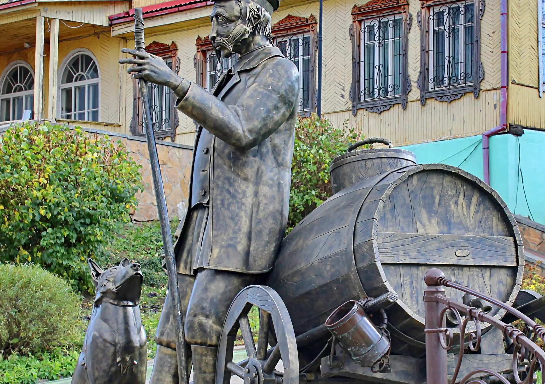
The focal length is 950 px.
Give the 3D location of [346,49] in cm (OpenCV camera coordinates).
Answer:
(153, -294, 1977)

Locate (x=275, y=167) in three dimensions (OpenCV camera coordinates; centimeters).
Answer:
(2, -12, 489)

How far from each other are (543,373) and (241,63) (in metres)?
2.32

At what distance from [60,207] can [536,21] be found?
9.65m

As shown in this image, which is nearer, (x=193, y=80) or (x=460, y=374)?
(x=460, y=374)

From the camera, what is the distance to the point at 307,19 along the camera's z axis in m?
20.2

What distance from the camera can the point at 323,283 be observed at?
175 inches

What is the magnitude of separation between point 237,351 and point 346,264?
6620 millimetres

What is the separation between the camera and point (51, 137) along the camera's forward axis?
45.1ft

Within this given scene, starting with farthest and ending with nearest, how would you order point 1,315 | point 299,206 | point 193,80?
point 193,80, point 299,206, point 1,315

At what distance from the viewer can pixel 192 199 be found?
16.4ft

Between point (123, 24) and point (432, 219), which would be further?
point (123, 24)

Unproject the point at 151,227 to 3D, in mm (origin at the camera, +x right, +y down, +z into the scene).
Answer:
(-1987, 579, 15731)

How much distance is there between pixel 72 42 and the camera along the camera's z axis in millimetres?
24145

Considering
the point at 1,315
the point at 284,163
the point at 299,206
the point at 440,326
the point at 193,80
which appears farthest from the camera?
the point at 193,80

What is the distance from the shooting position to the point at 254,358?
15.1 feet

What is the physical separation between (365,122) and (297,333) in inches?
586

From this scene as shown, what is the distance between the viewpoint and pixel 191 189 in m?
5.04

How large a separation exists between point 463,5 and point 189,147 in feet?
19.1

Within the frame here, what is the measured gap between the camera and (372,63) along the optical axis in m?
19.4

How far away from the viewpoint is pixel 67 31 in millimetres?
23855

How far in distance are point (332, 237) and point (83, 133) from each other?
10536 mm

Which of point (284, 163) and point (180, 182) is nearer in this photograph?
point (284, 163)
